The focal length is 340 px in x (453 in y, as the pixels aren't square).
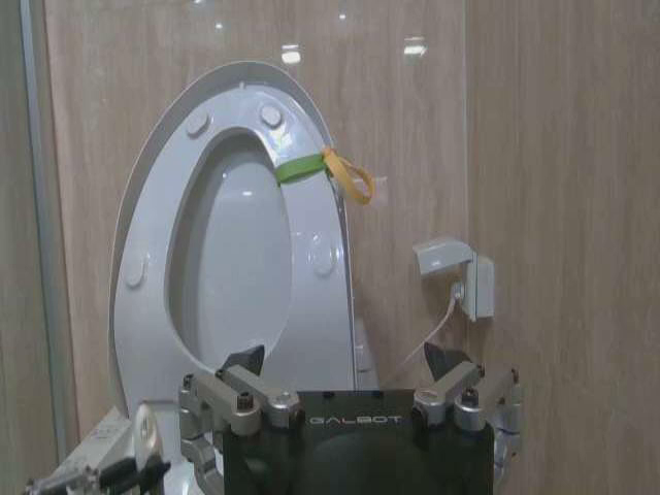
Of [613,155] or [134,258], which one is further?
[134,258]

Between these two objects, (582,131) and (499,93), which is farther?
(499,93)

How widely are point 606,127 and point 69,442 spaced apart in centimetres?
122.9

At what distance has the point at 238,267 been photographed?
0.579 meters

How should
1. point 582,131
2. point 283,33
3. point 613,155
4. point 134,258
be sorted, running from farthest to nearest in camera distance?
point 283,33
point 134,258
point 582,131
point 613,155

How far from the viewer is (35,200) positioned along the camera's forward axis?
843mm

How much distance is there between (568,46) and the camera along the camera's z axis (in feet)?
1.434

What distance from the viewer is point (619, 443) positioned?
359 millimetres

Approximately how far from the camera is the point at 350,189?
0.490 meters

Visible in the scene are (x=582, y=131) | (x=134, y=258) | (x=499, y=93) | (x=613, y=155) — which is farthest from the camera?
(x=499, y=93)

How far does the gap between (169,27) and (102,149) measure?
303 mm

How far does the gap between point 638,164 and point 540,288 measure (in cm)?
21.3

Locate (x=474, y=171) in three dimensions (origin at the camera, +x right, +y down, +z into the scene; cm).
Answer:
(33.7, -13.8, 78.2)

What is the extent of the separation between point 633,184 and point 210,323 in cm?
58.7

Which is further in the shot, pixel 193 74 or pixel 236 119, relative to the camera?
pixel 193 74

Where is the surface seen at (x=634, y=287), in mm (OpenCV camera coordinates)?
(312, 30, 337)

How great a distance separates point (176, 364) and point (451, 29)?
32.42 inches

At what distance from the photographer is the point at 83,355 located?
2.889ft

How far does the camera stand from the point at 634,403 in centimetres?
33.9

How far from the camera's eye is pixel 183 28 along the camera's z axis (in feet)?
2.809

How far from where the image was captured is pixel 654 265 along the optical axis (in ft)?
1.035

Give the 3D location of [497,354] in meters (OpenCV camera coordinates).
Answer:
(0.336, 0.161, 0.670)

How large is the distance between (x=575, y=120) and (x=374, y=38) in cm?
53.1
